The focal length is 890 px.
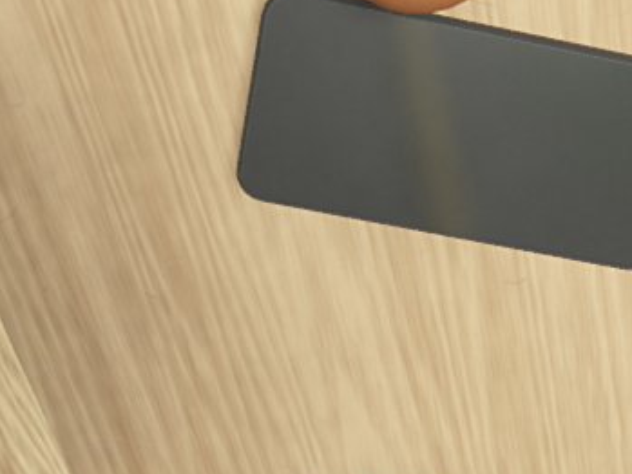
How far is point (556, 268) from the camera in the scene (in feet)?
1.07

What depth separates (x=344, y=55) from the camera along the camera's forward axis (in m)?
0.28

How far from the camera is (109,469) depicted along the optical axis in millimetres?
378

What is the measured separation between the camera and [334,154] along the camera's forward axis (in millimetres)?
300

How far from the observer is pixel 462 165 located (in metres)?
0.30

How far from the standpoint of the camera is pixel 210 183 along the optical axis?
31.6 centimetres

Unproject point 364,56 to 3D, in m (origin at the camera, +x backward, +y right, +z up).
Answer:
(-0.285, 0.016, 0.058)

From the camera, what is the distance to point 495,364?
1.135 feet

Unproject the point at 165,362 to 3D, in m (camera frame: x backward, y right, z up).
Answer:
(-0.352, -0.059, -0.049)

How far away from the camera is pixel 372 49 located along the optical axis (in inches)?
11.16

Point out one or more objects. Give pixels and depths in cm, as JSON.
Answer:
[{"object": "phone", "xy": [471, 129], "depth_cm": 29.4}]
